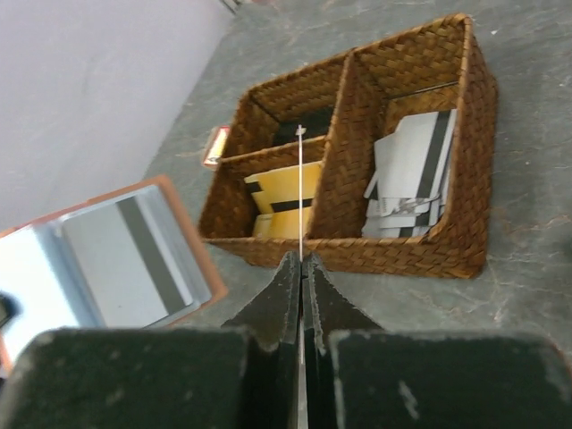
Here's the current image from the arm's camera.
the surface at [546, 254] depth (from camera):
25.2 centimeters.
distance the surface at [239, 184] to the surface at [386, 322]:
22.7 centimeters.
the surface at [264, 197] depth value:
43.3 centimeters.
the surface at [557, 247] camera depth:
24.9 centimeters.
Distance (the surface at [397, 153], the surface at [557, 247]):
15.0 centimeters.
